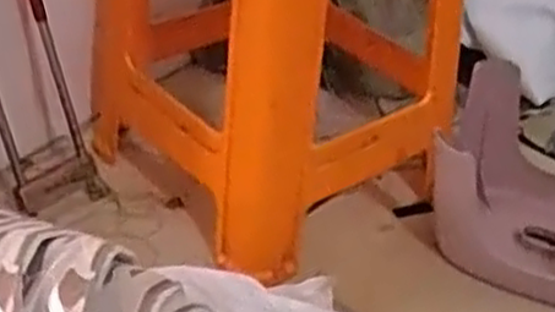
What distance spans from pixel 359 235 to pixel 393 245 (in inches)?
1.75

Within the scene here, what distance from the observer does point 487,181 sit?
121.7 centimetres

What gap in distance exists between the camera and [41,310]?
2.147 feet

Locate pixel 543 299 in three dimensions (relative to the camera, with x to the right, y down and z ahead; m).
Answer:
(0.304, 0.164, 0.998)

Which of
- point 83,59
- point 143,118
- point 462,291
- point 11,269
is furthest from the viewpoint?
point 83,59

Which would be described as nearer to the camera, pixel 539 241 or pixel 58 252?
pixel 58 252

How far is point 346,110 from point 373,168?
25.4 cm

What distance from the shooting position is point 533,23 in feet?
4.390

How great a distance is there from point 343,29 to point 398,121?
0.798 feet

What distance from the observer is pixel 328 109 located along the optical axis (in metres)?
1.258

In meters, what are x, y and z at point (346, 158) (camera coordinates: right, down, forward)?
(0.079, 0.003, 1.027)

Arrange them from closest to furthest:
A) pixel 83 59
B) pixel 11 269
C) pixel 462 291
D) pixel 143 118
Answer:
pixel 11 269
pixel 462 291
pixel 143 118
pixel 83 59

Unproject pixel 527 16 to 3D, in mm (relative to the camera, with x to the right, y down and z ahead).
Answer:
(378, -211, 1337)

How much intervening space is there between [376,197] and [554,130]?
0.359 metres

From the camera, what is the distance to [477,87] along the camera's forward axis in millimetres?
1155

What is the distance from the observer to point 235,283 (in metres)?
0.809

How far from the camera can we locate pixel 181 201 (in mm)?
1102

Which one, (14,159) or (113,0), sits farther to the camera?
(113,0)

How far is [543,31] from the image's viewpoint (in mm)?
1340

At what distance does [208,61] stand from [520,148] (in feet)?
1.520

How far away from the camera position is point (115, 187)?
1.135 meters

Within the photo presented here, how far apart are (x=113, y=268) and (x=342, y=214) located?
475 mm

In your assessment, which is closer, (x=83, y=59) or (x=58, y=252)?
(x=58, y=252)
